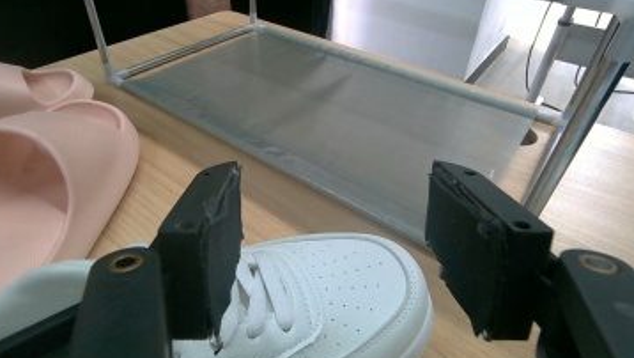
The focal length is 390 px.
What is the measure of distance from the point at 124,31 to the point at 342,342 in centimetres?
145.5

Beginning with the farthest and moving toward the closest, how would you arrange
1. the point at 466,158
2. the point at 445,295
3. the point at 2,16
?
the point at 2,16, the point at 466,158, the point at 445,295

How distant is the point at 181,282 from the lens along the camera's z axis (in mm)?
71

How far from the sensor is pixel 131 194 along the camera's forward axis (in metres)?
0.327

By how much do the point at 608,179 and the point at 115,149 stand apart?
1.462 feet

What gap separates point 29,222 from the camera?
285 mm

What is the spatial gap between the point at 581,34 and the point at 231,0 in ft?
4.388

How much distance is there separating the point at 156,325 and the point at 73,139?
28.5cm

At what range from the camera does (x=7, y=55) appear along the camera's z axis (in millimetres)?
1061

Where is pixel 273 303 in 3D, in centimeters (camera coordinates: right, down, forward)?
(-2.0, 5.6, 17.4)

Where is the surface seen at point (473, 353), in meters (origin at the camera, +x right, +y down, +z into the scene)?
(0.094, 0.105, 0.237)

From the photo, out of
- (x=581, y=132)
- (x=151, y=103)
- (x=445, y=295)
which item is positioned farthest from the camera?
(x=151, y=103)

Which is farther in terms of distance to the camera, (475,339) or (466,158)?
(466,158)

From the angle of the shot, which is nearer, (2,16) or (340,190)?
(340,190)

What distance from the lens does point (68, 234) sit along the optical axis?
255 mm

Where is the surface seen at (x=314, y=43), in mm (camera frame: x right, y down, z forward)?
(-5, -208, 585)

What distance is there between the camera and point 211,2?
4.793ft

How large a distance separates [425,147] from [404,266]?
206mm

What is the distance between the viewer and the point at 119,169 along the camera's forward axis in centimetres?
31.8

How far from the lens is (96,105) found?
35.8 cm

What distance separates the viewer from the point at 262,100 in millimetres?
450

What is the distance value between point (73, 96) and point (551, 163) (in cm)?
41.9

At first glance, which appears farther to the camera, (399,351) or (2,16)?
(2,16)
